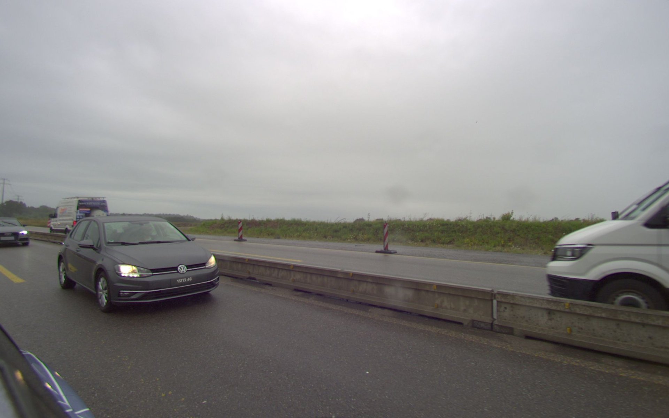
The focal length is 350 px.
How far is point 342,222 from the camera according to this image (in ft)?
108

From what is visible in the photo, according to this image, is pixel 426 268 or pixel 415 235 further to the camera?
pixel 415 235

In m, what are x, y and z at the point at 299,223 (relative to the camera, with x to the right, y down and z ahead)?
(-2.64, 1.30, 30.64)

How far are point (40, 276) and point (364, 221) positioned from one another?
19.9 m

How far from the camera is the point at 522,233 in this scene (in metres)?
18.3

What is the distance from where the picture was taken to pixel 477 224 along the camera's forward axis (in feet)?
68.6

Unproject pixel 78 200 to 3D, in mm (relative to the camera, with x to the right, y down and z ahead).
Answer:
(-14358, -423, 19933)

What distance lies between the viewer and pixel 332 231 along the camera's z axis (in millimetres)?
26459

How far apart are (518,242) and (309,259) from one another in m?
11.9

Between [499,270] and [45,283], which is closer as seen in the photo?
[45,283]

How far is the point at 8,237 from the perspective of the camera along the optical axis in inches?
675

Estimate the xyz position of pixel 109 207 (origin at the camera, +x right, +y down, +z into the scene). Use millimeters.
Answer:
(-12615, -37, 19952)

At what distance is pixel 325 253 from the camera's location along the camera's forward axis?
13981 mm

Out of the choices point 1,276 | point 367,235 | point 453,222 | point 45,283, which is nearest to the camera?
point 45,283

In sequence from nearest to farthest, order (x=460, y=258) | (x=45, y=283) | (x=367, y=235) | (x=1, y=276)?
(x=45, y=283) < (x=1, y=276) < (x=460, y=258) < (x=367, y=235)

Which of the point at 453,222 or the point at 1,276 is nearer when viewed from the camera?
the point at 1,276

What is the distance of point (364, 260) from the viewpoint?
11.8 meters

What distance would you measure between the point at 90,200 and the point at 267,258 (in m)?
13.4

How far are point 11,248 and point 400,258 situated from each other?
18439mm

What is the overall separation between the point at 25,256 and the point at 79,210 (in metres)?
7.00

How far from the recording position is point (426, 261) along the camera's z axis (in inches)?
456

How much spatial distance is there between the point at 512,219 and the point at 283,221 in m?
19.5

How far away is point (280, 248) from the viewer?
1649 cm
